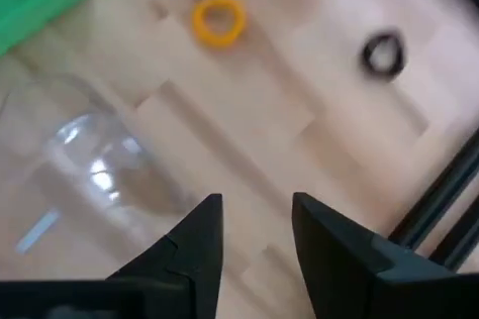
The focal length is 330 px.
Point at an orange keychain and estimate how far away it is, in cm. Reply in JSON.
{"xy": [217, 1], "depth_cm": 31.6}
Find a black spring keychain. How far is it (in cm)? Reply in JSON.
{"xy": [383, 50], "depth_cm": 35.6}
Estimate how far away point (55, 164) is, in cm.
29.1
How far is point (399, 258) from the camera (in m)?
0.06
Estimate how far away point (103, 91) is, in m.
0.30
